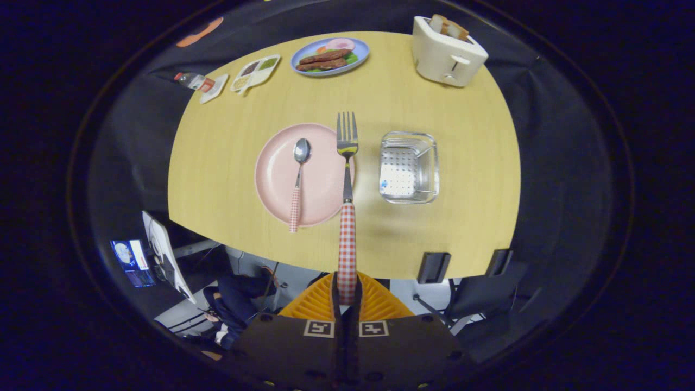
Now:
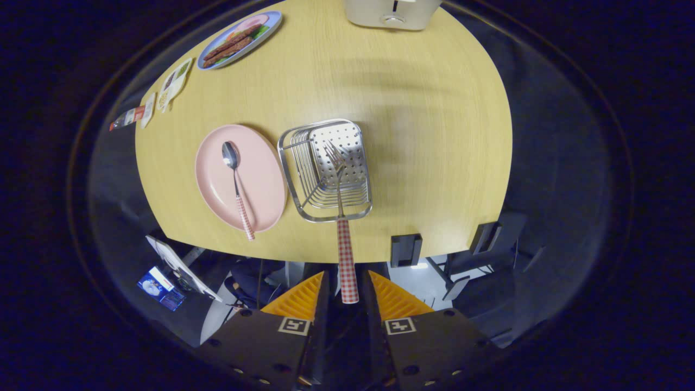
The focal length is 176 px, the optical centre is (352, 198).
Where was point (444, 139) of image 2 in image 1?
[473, 174]
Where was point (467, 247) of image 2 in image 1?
[484, 271]
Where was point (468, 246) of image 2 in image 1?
[485, 270]
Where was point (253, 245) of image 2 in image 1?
[279, 246]
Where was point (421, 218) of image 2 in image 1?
[451, 238]
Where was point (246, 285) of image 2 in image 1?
[229, 299]
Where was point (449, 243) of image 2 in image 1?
[471, 264]
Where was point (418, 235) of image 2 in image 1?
[446, 254]
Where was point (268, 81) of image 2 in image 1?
[354, 104]
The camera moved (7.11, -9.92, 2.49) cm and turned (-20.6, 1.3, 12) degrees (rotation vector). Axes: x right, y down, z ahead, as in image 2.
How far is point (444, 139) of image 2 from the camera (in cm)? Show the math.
Same point in image 1: (473, 174)
Lens distortion: too large to triangulate
Estimated depth ≈ 21.4 cm
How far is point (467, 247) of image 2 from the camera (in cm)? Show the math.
Same point in image 1: (484, 271)
Lens distortion: too large to triangulate
Estimated depth ≈ 29.9 cm
